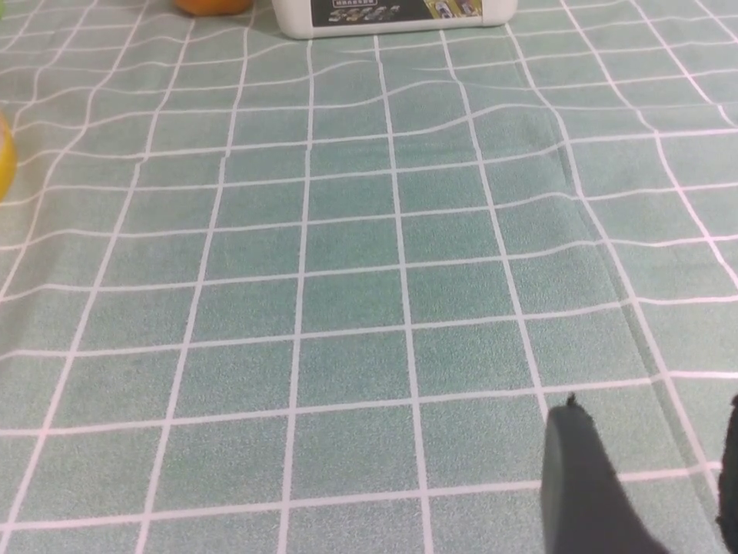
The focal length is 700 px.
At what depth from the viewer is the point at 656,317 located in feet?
0.93

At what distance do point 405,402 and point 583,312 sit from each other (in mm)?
86

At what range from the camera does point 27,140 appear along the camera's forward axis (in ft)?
1.51

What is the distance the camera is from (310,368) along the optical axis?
283mm

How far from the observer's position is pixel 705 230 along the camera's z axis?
0.32 m

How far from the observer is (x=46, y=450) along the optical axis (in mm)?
268

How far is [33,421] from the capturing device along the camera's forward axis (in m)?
0.28

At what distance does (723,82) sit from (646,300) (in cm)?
20.6

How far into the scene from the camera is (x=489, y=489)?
0.764ft

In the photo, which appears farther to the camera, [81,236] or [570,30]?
[570,30]

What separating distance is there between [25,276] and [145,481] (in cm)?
15.3

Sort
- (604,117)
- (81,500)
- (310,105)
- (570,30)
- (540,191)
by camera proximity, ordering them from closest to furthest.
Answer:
(81,500)
(540,191)
(604,117)
(310,105)
(570,30)

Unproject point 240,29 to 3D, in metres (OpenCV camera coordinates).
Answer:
(-0.102, -0.195, 0.559)

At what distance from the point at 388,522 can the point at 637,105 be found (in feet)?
0.98

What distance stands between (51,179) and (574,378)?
322 millimetres

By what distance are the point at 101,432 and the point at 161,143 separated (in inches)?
8.63

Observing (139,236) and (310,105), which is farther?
(310,105)

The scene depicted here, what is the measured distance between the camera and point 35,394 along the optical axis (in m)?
0.29

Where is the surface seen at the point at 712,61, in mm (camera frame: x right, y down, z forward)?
(217, -136, 440)

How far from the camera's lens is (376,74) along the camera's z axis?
475 mm

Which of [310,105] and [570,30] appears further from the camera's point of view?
[570,30]

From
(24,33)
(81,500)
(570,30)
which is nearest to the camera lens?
(81,500)

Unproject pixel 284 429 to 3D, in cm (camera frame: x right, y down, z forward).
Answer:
(-3.2, 5.7, 26.2)
